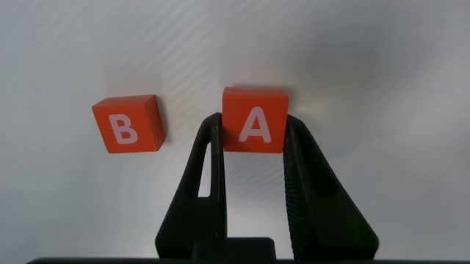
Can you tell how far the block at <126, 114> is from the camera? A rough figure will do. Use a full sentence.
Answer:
Looking through the camera, the block at <126, 114> is about 12 cm away.
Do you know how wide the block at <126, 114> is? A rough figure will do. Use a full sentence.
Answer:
The real width of the block at <126, 114> is roughly 3 cm.
